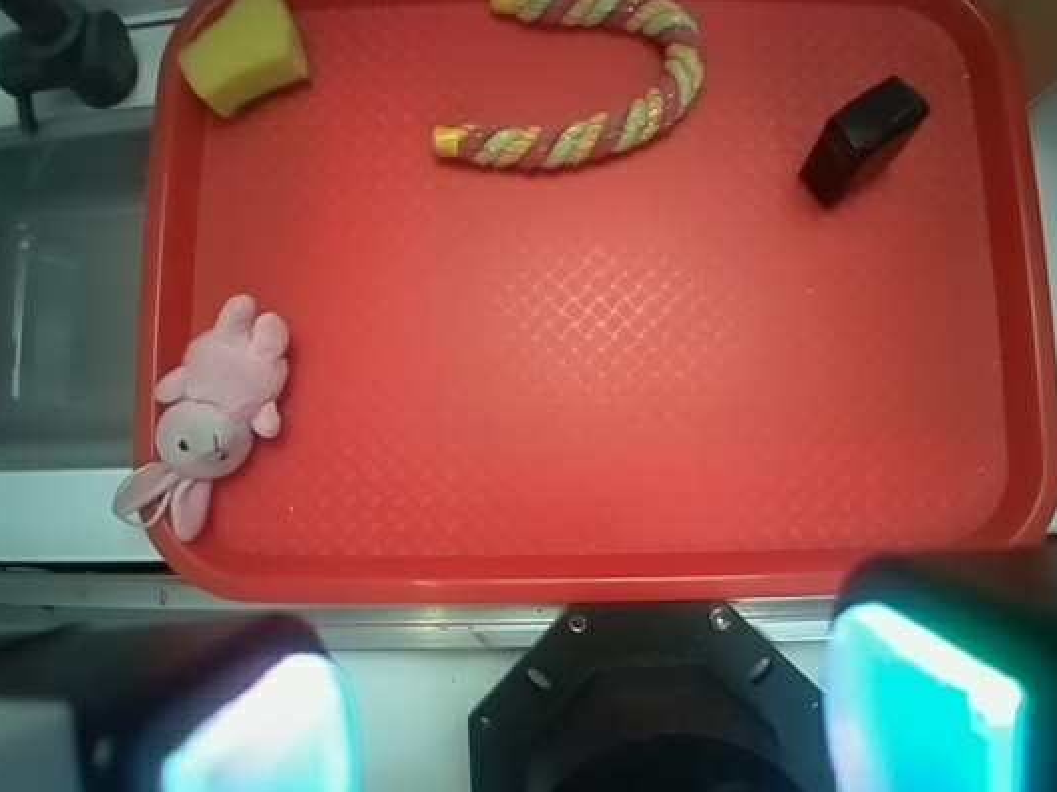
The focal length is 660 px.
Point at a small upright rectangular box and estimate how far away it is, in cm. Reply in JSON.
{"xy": [864, 140], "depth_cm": 26.1}
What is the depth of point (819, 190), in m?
0.30
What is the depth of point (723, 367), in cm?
30.2
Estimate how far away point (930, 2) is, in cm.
31.3
